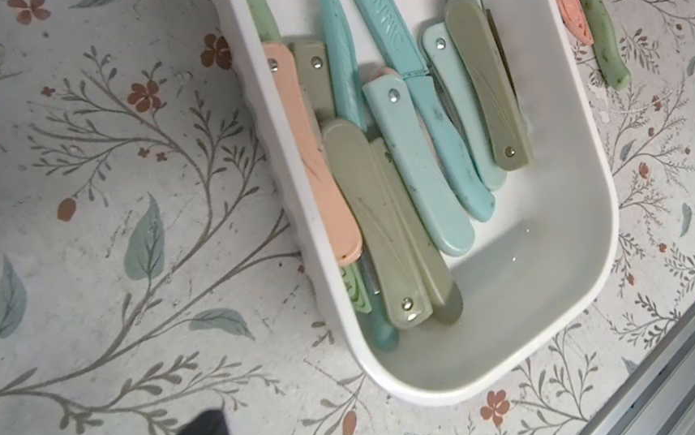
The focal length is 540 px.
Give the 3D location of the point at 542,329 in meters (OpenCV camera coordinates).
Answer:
(0.093, 0.050, 0.256)

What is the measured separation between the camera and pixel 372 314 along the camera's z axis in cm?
27.4

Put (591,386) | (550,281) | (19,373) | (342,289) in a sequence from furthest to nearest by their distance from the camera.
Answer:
(591,386) > (550,281) > (19,373) > (342,289)

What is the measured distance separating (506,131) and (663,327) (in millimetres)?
200

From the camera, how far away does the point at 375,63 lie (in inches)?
11.73

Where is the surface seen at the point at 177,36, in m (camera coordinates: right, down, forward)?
(-0.073, -0.077, 0.264)

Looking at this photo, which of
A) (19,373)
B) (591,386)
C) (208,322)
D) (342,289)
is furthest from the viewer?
(591,386)

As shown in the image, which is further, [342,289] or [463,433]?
[463,433]

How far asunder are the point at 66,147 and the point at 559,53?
0.748 feet

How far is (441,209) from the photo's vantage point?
0.285 metres

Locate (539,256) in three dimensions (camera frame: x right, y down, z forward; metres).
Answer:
(0.111, 0.022, 0.307)

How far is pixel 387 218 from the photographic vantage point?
26.6cm

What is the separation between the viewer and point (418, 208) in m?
0.285

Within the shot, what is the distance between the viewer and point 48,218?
0.247 meters

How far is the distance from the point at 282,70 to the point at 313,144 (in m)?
0.034

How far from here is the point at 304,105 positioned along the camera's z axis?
256mm

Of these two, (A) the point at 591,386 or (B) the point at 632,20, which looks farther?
(B) the point at 632,20

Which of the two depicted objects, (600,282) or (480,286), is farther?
(480,286)

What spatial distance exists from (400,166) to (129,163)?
0.382 ft

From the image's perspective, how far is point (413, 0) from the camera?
307 mm

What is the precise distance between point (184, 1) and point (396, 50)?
0.336 feet

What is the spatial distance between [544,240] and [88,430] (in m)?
0.222

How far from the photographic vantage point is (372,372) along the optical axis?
219 mm
